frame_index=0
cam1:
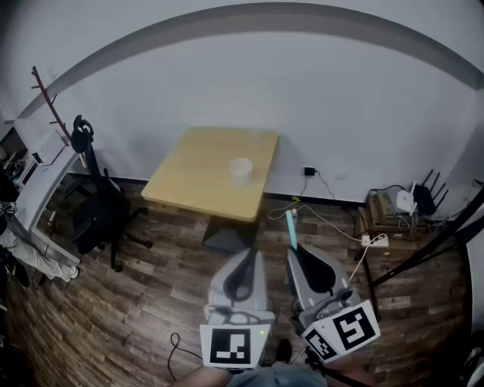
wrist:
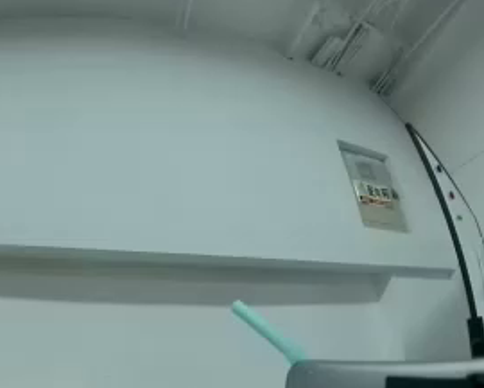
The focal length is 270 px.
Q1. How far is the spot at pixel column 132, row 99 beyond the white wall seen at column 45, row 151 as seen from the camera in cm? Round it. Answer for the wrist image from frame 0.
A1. 30 centimetres

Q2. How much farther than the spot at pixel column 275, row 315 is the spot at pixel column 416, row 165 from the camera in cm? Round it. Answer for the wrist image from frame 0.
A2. 82 centimetres

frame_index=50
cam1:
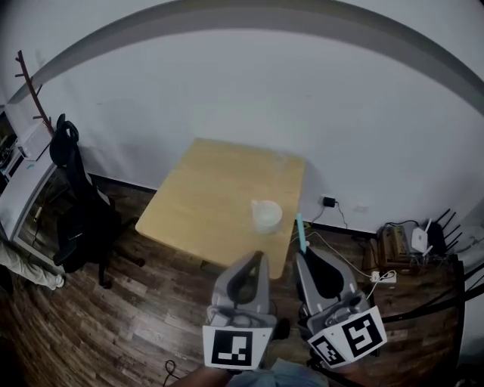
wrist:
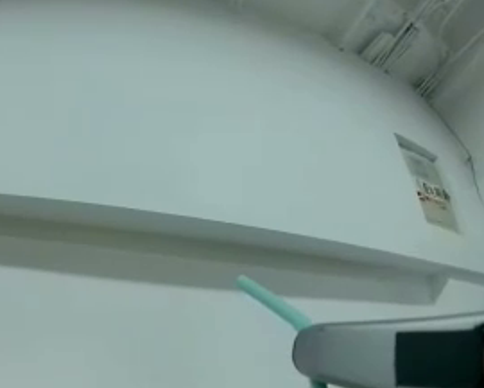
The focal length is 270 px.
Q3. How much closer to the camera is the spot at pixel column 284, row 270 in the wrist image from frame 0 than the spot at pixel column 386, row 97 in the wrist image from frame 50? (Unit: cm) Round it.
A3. 53 centimetres

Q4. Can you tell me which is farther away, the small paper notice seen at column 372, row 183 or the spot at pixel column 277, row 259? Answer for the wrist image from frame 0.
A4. the small paper notice seen at column 372, row 183

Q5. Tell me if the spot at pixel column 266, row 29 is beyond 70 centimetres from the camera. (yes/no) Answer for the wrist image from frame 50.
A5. yes

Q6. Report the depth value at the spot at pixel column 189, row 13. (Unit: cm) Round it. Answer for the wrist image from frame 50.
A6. 136 centimetres

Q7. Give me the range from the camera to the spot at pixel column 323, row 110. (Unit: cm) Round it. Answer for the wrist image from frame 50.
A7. 126 centimetres

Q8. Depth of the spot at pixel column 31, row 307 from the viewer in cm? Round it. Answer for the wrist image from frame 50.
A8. 53 centimetres

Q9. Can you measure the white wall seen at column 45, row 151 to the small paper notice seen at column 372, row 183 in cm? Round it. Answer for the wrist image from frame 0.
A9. 162 centimetres

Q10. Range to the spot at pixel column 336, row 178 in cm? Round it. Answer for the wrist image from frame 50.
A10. 104 centimetres

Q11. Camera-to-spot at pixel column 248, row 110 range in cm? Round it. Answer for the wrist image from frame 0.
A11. 141 centimetres

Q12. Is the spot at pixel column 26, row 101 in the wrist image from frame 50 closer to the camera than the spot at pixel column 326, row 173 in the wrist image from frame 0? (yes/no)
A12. yes

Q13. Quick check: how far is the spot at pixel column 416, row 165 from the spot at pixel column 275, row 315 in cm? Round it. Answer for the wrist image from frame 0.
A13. 152 centimetres

